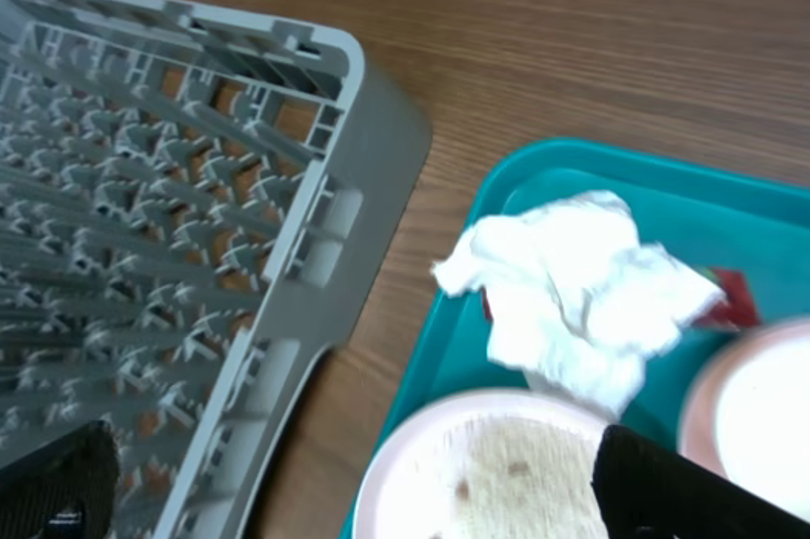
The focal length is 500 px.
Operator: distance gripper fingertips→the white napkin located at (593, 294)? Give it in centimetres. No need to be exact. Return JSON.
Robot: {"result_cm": 20}
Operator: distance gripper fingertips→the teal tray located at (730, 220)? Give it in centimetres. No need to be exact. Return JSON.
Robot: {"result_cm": 27}
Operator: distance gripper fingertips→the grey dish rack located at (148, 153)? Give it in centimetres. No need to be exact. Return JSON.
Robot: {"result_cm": 41}
